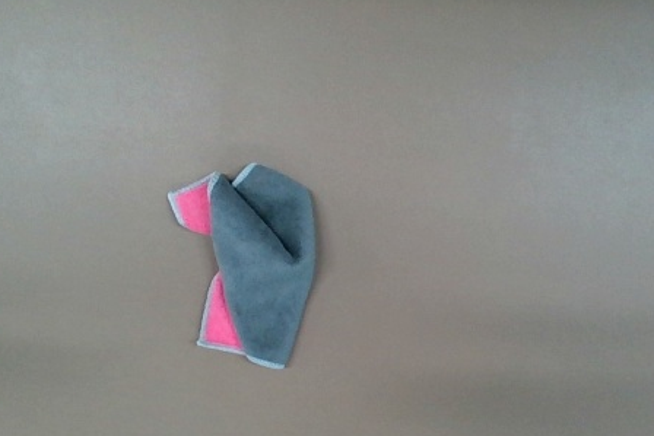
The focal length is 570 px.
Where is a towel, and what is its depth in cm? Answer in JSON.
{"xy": [256, 215], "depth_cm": 56.5}
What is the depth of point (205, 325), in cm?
59.2
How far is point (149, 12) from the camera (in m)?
0.553
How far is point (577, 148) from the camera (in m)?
0.564
